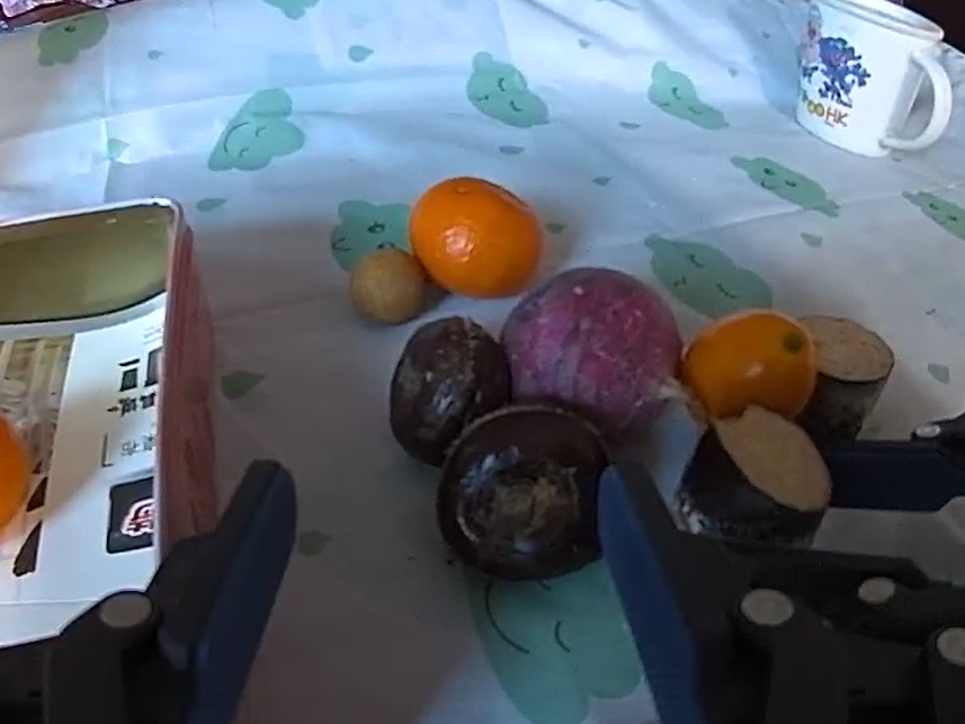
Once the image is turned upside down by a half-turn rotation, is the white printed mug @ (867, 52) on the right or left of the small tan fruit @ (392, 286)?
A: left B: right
A
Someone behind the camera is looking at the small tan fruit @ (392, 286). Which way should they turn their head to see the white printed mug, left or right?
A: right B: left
A
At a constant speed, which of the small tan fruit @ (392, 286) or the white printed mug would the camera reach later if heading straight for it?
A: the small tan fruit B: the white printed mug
B
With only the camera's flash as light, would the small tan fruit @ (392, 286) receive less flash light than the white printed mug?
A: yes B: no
B
